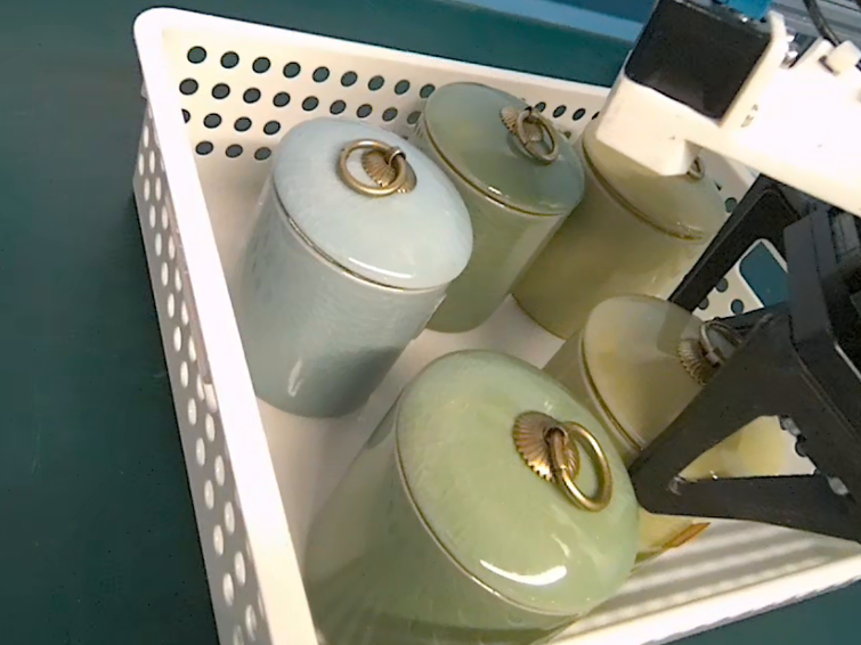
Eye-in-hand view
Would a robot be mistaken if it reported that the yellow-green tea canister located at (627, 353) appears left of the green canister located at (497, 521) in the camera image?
Yes

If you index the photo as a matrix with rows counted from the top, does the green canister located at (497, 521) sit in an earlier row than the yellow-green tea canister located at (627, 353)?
No

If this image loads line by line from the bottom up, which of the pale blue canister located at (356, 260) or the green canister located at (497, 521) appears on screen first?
The green canister

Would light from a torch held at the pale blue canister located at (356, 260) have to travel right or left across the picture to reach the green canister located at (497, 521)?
Right

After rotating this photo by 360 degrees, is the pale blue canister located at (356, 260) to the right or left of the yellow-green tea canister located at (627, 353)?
Left

